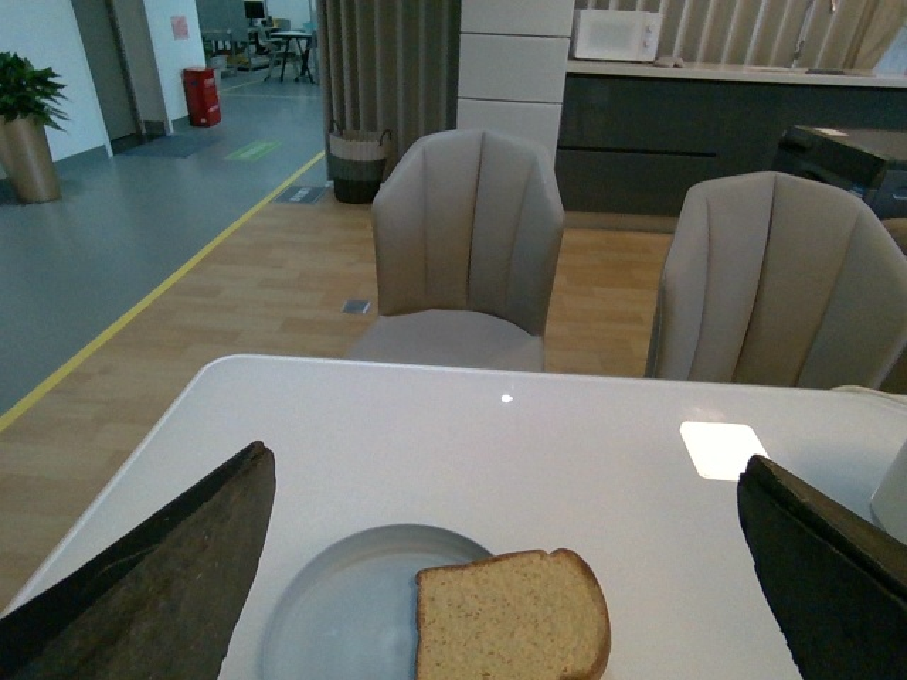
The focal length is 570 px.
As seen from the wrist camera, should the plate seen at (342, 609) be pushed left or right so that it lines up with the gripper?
Right.
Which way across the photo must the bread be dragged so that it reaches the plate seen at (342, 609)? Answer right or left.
Left.
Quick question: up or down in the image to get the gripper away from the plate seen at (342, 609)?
Up.
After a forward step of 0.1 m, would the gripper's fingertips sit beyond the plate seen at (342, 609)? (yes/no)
No.
